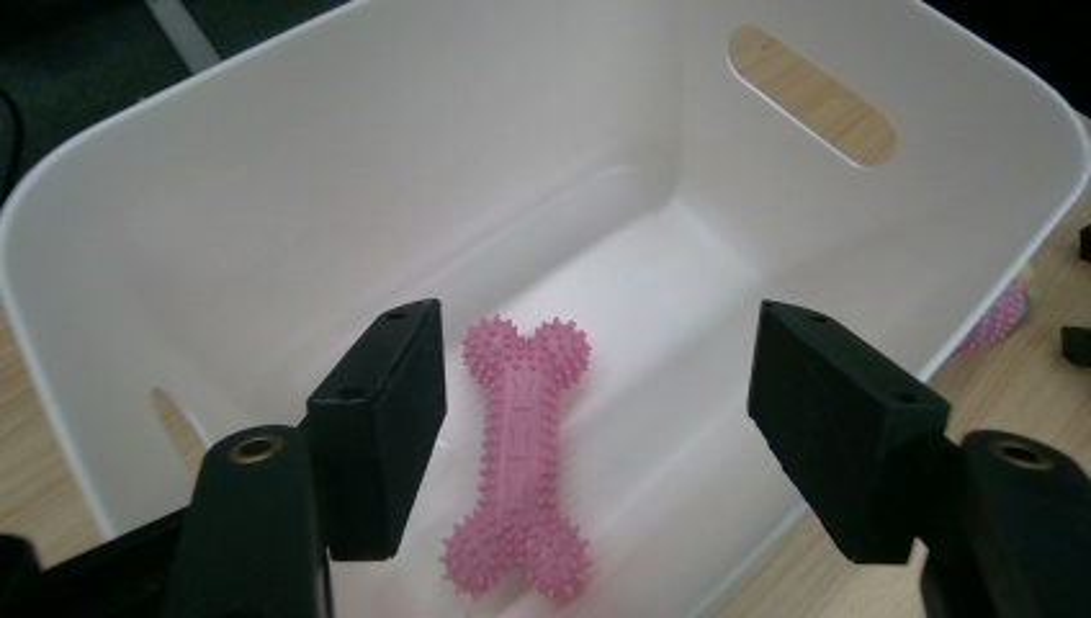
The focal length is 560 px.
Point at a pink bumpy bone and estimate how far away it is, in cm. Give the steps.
Position in the image: (515, 534)
Edges: (515, 565), (529, 338)
Size in pixels = √((529 − 515)² + (565 − 338)²) = 227 px
Physical size ≈ 9.2 cm
Depth = focal length × physical size / size in pixels = 560 × 9.2 / 227 = 22.7 cm
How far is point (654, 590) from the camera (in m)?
0.237
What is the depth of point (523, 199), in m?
0.299
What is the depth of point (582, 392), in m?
0.269
